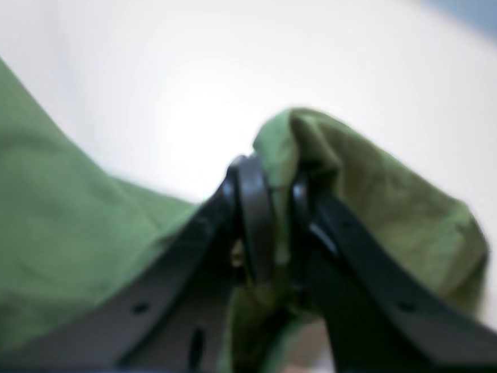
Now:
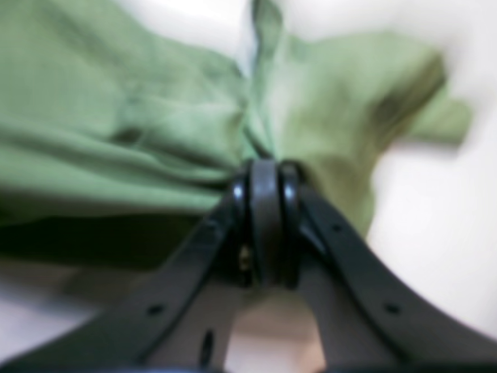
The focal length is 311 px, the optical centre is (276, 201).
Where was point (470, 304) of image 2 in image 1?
out of view
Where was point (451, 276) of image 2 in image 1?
out of view
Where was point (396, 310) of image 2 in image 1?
on the gripper
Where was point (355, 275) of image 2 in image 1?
on the gripper
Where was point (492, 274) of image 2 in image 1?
out of view
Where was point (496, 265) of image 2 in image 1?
out of view
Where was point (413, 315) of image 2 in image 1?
on the gripper
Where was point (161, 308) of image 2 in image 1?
on the gripper
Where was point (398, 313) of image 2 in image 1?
on the gripper
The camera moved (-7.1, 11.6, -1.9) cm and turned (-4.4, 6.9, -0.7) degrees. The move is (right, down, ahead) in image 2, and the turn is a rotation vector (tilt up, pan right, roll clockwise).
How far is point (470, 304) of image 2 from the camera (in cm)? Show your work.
In image 1: out of view, so can't triangulate
Estimated depth ≈ 23.3 cm
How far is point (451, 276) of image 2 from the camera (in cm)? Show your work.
In image 1: out of view, so can't triangulate
Estimated depth ≈ 23.4 cm
